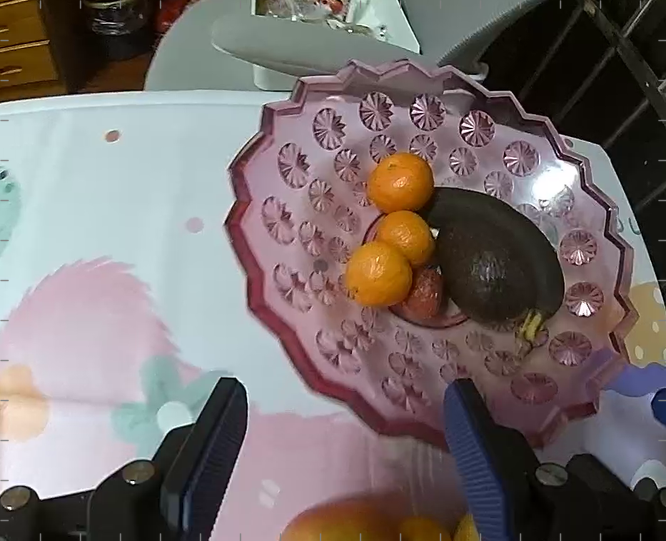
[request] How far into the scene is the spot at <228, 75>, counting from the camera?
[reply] Its depth is about 63.3 centimetres.
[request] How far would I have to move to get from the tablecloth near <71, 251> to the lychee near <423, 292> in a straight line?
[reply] 23.5 centimetres or so.
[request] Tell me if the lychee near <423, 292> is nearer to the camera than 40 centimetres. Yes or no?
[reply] Yes.
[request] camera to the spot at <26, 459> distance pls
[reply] Around 20.0 centimetres.
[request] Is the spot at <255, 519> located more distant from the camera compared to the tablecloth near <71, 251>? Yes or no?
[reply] No.
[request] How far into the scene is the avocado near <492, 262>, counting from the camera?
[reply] Around 25.8 centimetres.
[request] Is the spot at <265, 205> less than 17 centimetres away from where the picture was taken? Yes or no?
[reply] No.
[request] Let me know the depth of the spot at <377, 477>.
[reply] Close to 24.0 centimetres.
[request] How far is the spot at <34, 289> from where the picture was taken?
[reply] Roughly 24.5 centimetres.
